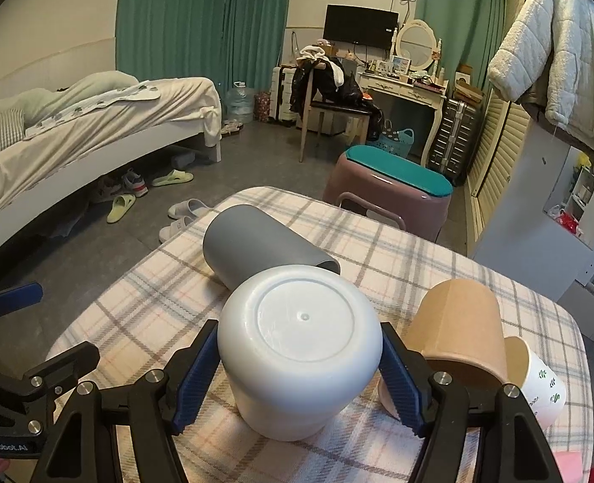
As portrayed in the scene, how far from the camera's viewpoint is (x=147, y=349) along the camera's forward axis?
6.66 inches

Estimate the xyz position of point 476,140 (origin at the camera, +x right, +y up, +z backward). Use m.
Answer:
(1.490, 0.873, -1.679)

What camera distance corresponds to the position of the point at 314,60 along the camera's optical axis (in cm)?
134.5

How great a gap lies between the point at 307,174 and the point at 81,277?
55.81 inches

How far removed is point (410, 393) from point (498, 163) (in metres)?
1.771

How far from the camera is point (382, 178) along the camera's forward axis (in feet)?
1.958

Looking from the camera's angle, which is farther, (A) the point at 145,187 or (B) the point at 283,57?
(B) the point at 283,57

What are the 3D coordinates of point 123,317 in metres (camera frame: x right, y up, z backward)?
(-0.155, -0.065, -0.187)

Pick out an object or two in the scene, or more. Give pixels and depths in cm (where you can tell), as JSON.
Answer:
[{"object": "white cup", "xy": [299, 353], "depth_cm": 8.3}, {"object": "bench", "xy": [139, 303], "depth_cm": 20.2}, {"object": "brown cup", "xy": [459, 332], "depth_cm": 11.8}, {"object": "leaf-print cup", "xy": [546, 389]}]

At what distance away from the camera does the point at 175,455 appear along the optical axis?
4.3 cm

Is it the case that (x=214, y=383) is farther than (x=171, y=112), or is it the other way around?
(x=171, y=112)

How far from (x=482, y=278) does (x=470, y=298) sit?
0.170 meters

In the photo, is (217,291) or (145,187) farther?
(145,187)

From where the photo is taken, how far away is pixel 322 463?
0.120 m

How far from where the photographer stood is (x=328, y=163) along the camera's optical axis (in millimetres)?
1854

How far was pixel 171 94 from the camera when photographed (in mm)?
1134

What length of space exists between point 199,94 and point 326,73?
0.783 m

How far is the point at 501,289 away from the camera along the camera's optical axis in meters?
0.255
